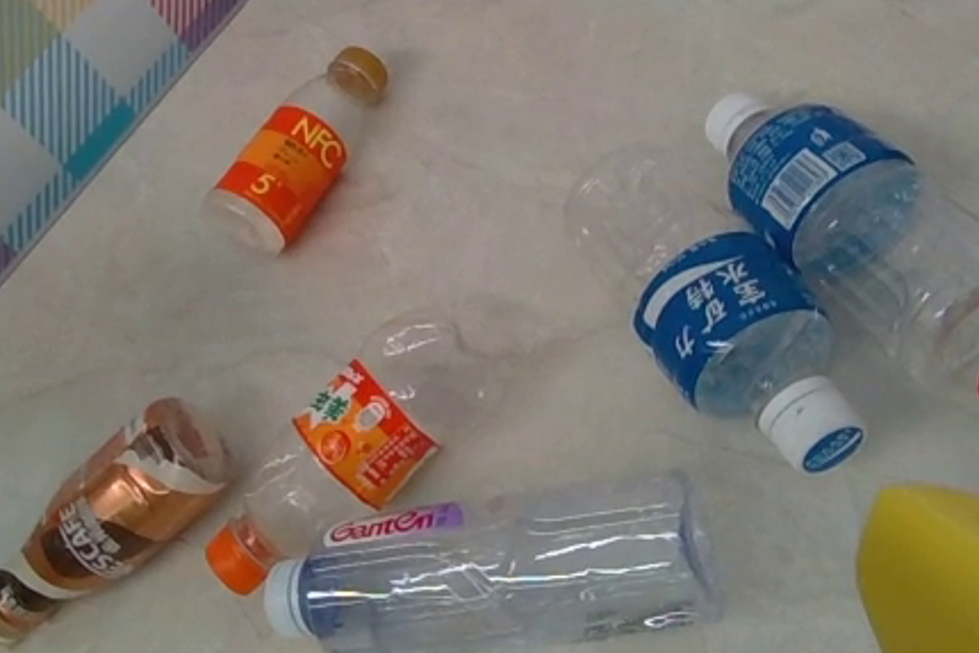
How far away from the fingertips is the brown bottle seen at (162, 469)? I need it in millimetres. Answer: 368mm.
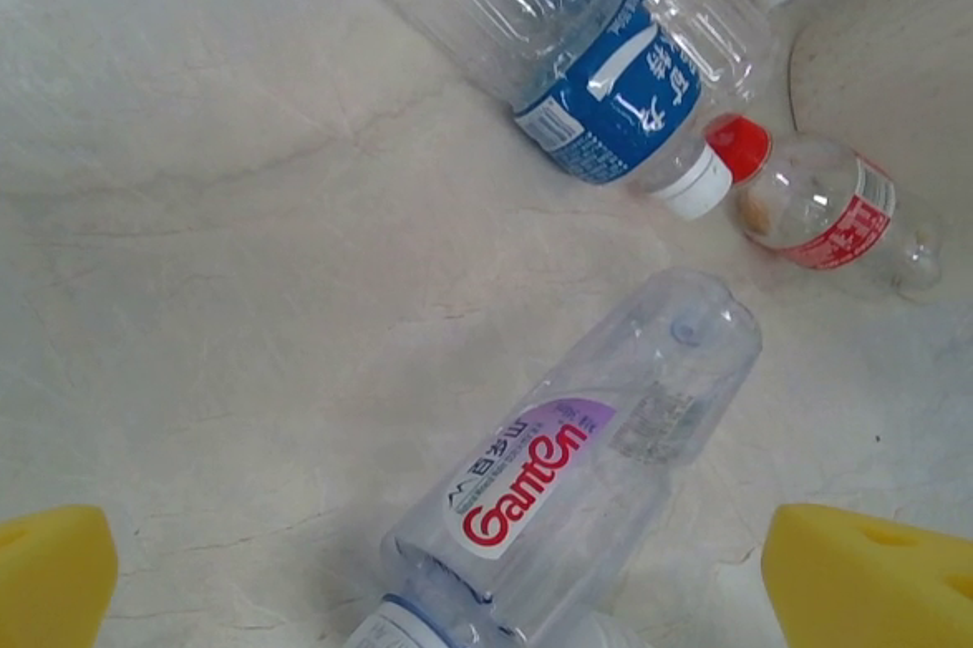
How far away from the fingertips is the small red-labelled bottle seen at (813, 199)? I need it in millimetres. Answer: 290mm.
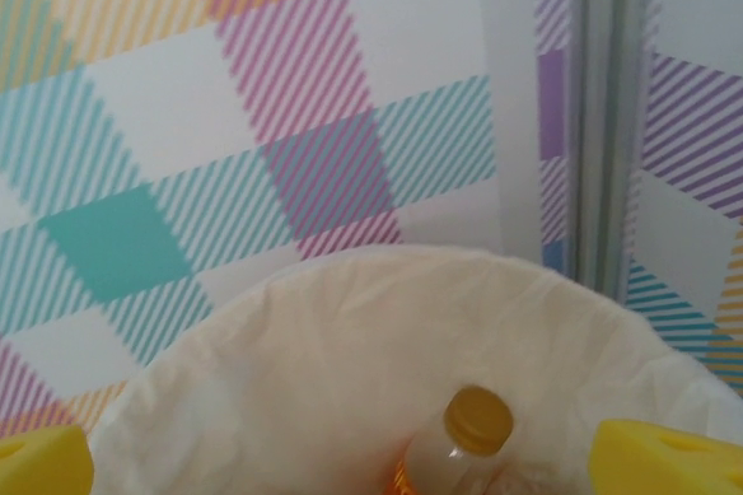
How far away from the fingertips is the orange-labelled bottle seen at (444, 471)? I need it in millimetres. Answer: 261mm.
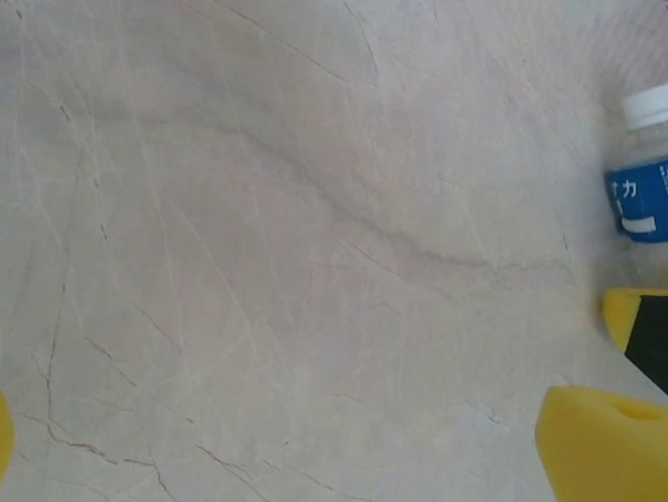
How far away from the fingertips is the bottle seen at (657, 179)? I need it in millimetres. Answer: 322mm.
